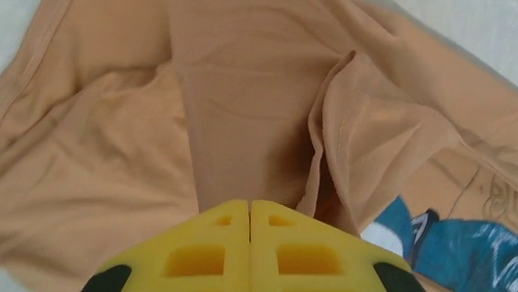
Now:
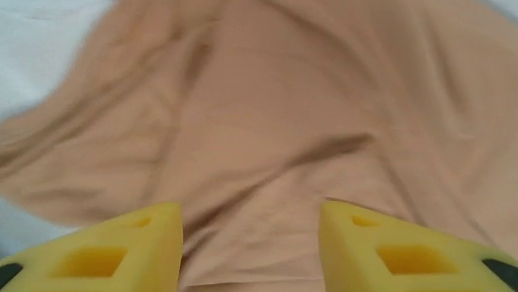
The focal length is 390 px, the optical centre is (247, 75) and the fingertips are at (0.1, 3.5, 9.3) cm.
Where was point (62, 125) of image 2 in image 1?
out of view
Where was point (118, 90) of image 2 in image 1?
[24, 142]
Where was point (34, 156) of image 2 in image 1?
out of view
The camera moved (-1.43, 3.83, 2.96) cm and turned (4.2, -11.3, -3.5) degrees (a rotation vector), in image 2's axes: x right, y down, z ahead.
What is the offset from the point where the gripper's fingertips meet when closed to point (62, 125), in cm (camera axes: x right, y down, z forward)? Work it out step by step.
In image 1: out of view, so can't triangulate
Depth by eye ~ 19.8 cm
Right of the camera = (x - centre x) * depth / focal length = (62 - 247) * 19.8 / 390 = -9.4 cm
Down from the camera = (y - centre y) * depth / focal length = (125 - 75) * 19.8 / 390 = 2.5 cm
From the fingertips = (right, down, depth) - fingertips = (-9.4, 2.5, 19.8) - (0.1, 3.5, 9.3) = (-9.5, -1.0, 10.5) cm
Would closing now pinch that exact spot? no
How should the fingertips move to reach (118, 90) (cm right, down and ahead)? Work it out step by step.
In image 1: (24, 142)
Lens distortion: small
With the camera's turn undone = (24, 142) rotated by (-4.2, 11.3, 3.5) degrees = (110, 154)
Parallax in y = 154 - 90 = 64 px
Pixels from centre = 154 - 75 = 79 px
Depth = (focal length * move down - pixels from centre * move ahead) / parallax = (390 * 3.83 - 79 * 2.96) / 64 = (1493.7 - 233.84) / 64 = 1259.86 / 64 = 19.7 cm
Right of the camera = (x - centre x) * depth / focal length = (118 - 247) * 19.7 / 390 = -6.5 cm
Down from the camera = (y - centre y) * depth / focal length = (90 - 75) * 19.7 / 390 = 0.8 cm
From the fingertips = (right, down, depth) - fingertips = (-6.5, 0.8, 19.7) - (0.1, 3.5, 9.3) = (-6.6, -2.7, 10.4) cm
Would closing now pinch that exact spot? no
